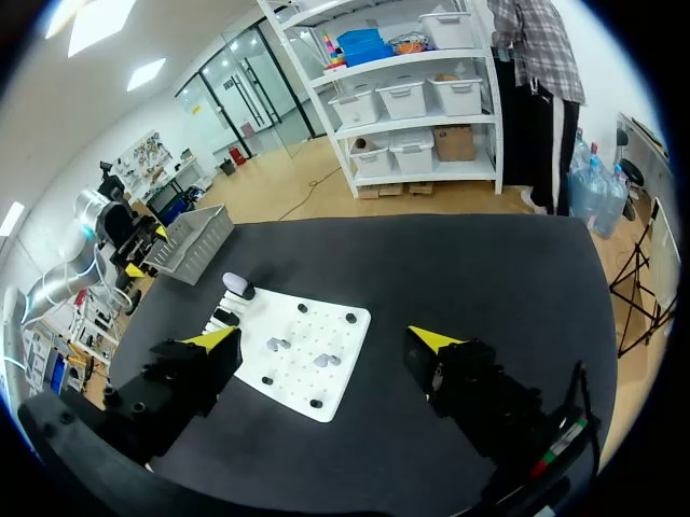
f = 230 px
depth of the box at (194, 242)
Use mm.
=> 505 millimetres
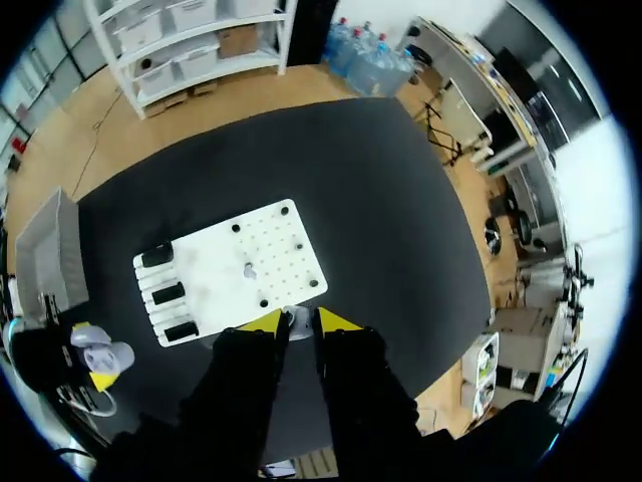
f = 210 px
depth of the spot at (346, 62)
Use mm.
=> 1253 millimetres
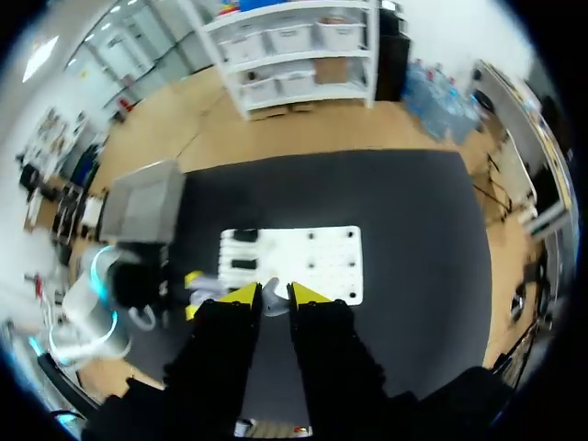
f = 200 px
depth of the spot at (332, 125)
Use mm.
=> 1445 millimetres
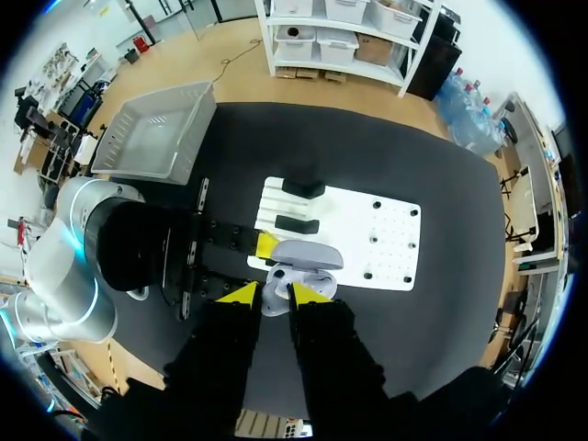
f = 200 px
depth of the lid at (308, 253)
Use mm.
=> 121 millimetres
